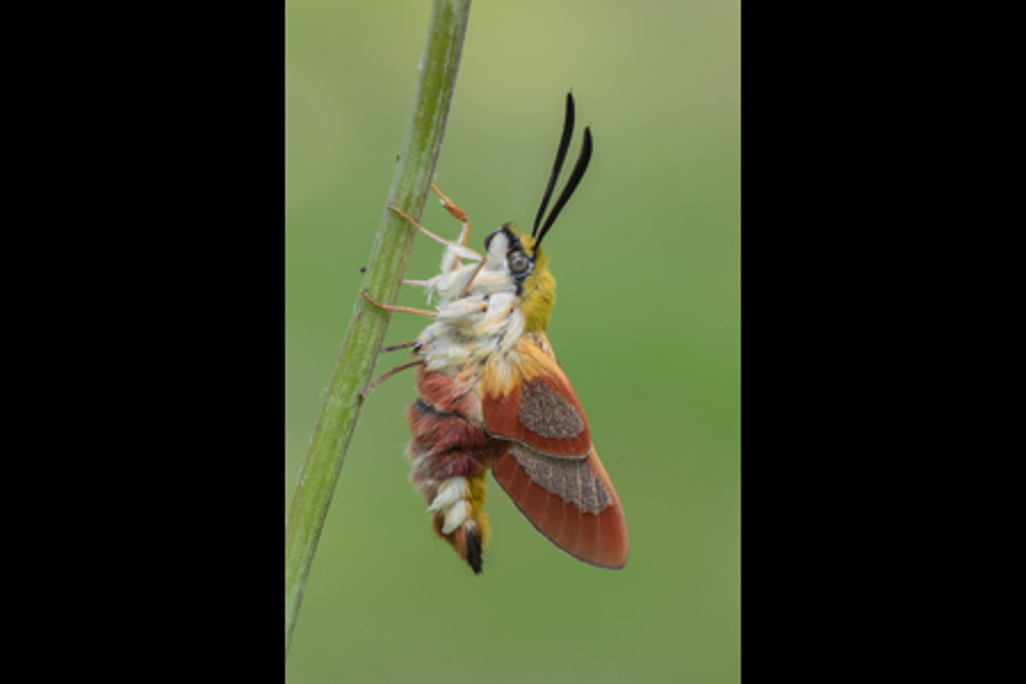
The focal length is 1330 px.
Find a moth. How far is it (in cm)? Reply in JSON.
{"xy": [505, 391], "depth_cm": 8.7}
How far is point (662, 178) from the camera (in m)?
0.113
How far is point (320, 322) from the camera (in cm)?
9.3
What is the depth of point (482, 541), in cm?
8.8
